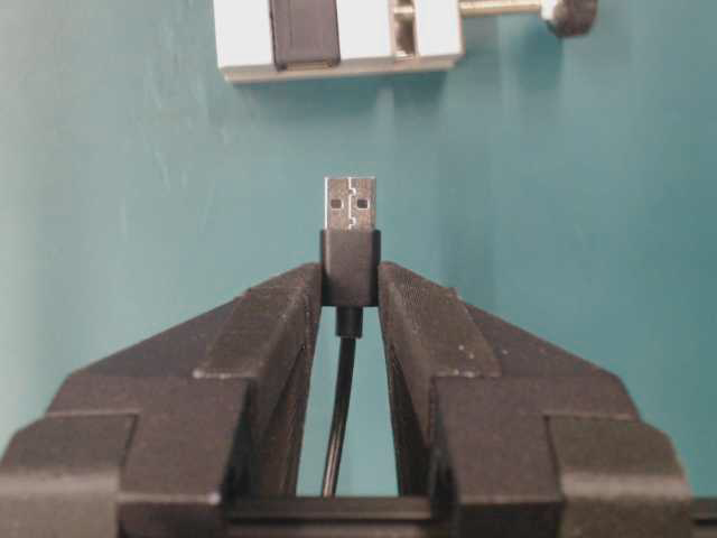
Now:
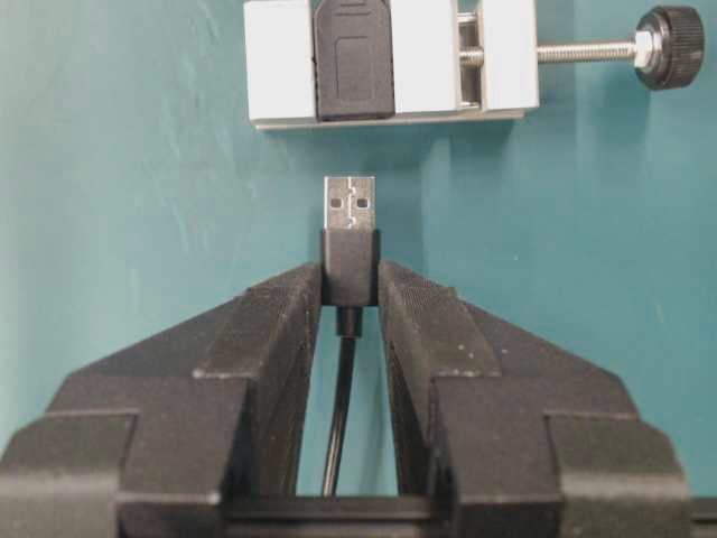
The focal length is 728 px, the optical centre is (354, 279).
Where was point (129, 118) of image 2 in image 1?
[116, 75]
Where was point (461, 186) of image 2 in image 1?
[403, 127]
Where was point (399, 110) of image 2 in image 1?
[344, 57]
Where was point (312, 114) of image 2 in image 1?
[270, 62]
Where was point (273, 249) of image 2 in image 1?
[245, 185]
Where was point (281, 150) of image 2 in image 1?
[248, 100]
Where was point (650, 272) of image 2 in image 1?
[568, 197]
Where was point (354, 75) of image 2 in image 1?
[305, 27]
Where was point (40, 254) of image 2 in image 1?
[44, 195]
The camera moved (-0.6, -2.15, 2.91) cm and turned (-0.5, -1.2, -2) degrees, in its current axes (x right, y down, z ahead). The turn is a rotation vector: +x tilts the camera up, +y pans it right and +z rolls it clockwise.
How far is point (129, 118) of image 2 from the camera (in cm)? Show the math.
Same point in image 1: (116, 75)
Lens distortion: small
With the camera's turn undone = (116, 75) rotated by (0.5, 1.2, 2) degrees = (140, 62)
Disparity in y = 62 − 118 = -56 px
Pixels from centre = 62 − 279 = -217 px
Depth = (focal length × move down − pixels from centre × move ahead) ÷ disparity = (728 × (-2.15) − (-217) × 2.91) ÷ (-56) = (-1565.2 − (-631.47)) ÷ (-56) = -933.73 ÷ (-56) = 16.7 cm
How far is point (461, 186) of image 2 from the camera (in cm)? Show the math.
Same point in image 1: (403, 127)
Lens distortion: small
With the camera's turn undone = (403, 127) rotated by (0.5, 1.2, 2) degrees = (424, 122)
Disparity in y = 122 − 186 = -64 px
Pixels from centre = 122 − 279 = -157 px
Depth = (focal length × move down − pixels from centre × move ahead) ÷ disparity = (728 × (-2.15) − (-157) × 2.91) ÷ (-64) = (-1565.2 − (-456.87)) ÷ (-64) = -1108.33 ÷ (-64) = 17.3 cm
